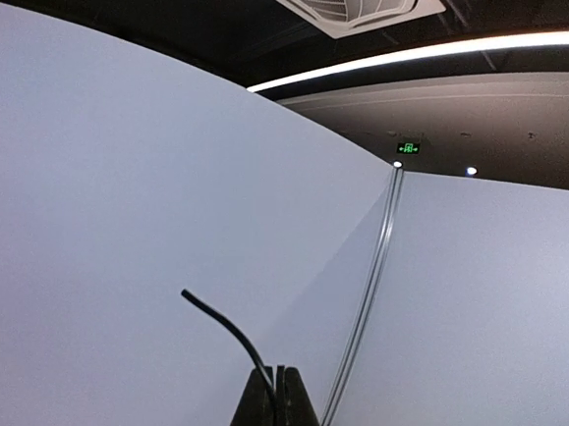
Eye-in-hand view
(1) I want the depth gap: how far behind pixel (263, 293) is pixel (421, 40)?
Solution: 60.4 in
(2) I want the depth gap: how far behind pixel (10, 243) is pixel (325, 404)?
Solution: 23.2 in
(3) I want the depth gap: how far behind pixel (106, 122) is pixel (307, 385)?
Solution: 16.9 in
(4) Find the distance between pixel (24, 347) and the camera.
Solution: 18.0 in
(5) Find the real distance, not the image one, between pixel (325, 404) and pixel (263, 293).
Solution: 22.0 in
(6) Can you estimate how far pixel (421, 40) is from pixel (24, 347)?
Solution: 116.3 in
